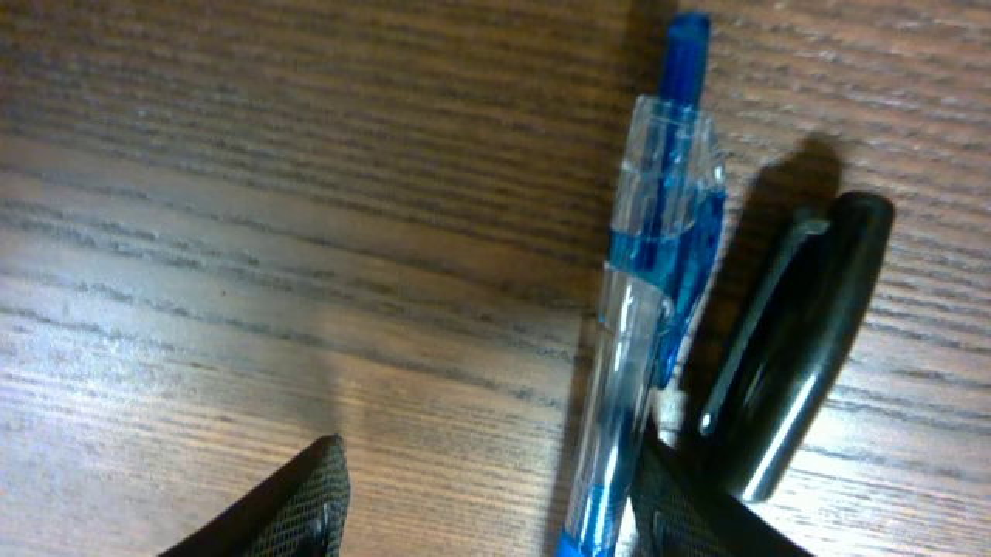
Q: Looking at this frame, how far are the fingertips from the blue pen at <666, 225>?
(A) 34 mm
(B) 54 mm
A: (B)
